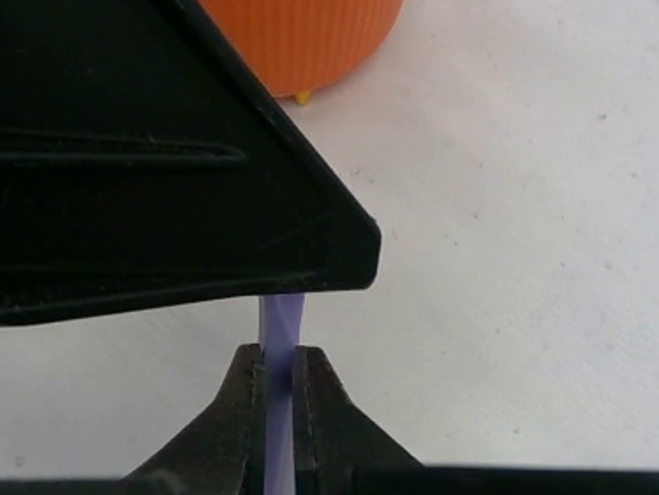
> Please tell me the depth of the point at column 145, row 409 as seen from the camera.
A) 15.6 cm
B) 28.8 cm
B
> Checking: how far is the point at column 527, row 450 from my camera right now?
A) 86.9 cm
B) 17.1 cm
C) 50.5 cm
D) 29.4 cm
D
> Give the depth of the point at column 610, row 14 relative to the camera.
A) 65.5 cm
B) 110.0 cm
C) 39.1 cm
C
> Which is farther out, the point at column 464, row 407 or the point at column 173, row 263?
A) the point at column 464, row 407
B) the point at column 173, row 263
A
> Let me know the depth of the point at column 120, row 242.
A) 49.0 cm
B) 29.8 cm
C) 18.2 cm
D) 11.1 cm
D
> Please tell me the depth of the point at column 134, row 9 as seen from the camera.
A) 6.0 cm
B) 10.1 cm
C) 17.2 cm
B
> Please estimate how far the point at column 527, row 450 lies from the point at column 145, row 409.
A) 16.2 cm
B) 10.4 cm
A
> what's the real distance the point at column 173, row 263 to the point at column 464, row 407
A) 21.1 cm
B) 13.4 cm
C) 8.5 cm
D) 5.4 cm
A
